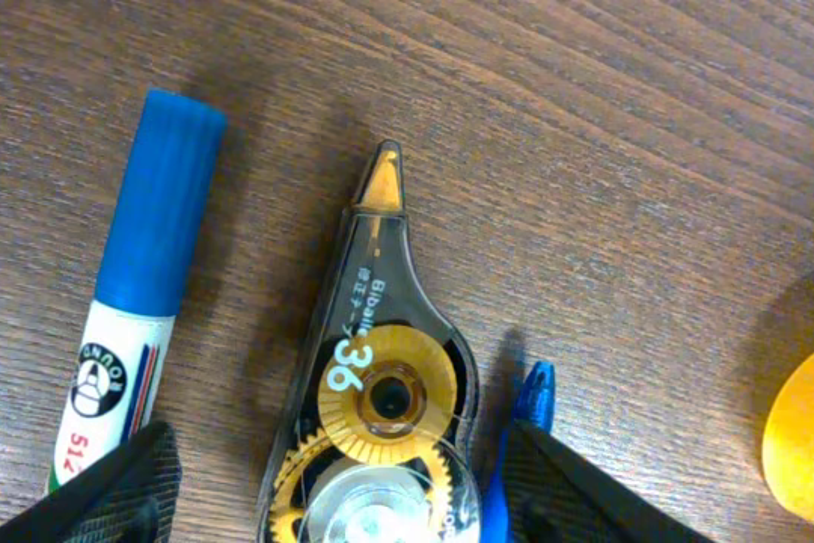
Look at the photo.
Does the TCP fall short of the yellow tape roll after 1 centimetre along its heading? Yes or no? Yes.
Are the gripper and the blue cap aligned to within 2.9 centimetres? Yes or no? No.
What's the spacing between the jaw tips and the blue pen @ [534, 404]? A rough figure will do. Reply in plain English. Straight-line range from the fingertips to the blue pen @ [534, 404]: 5 centimetres.
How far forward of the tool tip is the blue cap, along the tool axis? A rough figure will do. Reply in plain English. Along where the gripper points, the separation between its tips and the blue cap is 1 centimetre.
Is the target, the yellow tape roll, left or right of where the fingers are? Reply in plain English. For alignment with the yellow tape roll, the direction of travel is right.
